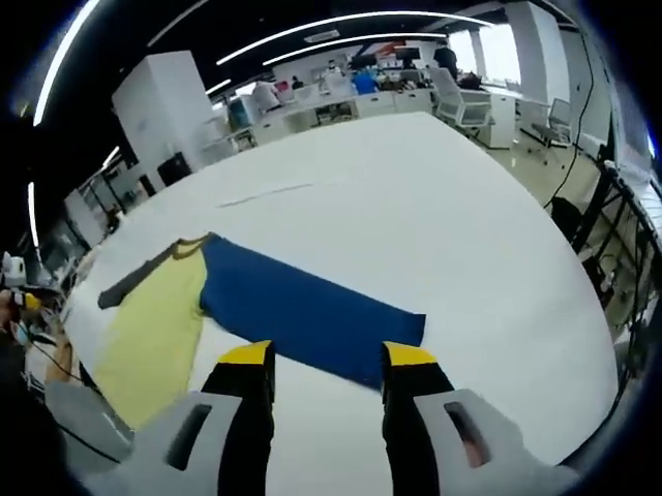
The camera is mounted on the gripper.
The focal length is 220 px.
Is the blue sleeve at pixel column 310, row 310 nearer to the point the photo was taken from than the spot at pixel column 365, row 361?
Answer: nope
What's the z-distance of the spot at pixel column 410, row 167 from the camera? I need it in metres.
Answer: Roughly 0.430 metres.
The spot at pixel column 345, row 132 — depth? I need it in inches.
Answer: 29.7 inches or so.
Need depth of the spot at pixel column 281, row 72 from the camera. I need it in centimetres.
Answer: 493.4 centimetres or so.
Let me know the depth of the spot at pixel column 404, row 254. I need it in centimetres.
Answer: Somewhere near 27.0 centimetres.
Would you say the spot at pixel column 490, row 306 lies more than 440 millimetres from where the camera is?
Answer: nope
